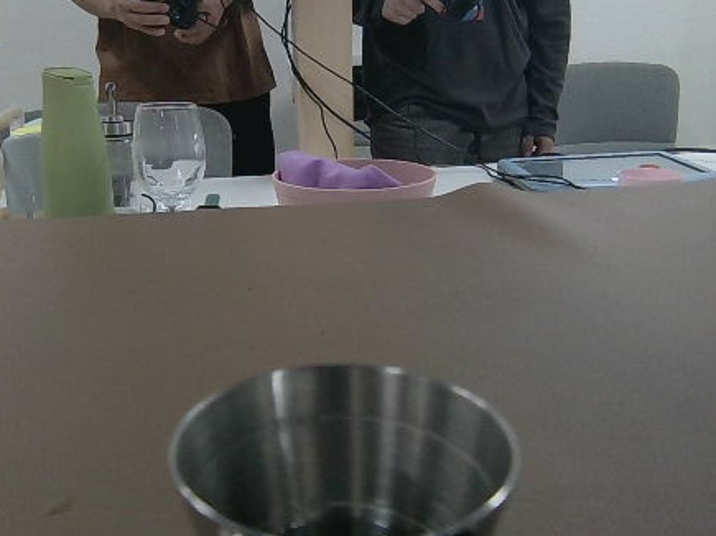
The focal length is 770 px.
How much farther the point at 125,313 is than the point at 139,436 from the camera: 13.8 centimetres.
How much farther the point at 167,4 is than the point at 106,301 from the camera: 103.9 centimetres.
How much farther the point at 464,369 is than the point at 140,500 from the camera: 11.0 centimetres.
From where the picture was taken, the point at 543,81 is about 179.4 centimetres away.
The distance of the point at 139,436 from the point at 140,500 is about 4.7 centimetres.
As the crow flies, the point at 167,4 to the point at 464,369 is 135.1 centimetres.
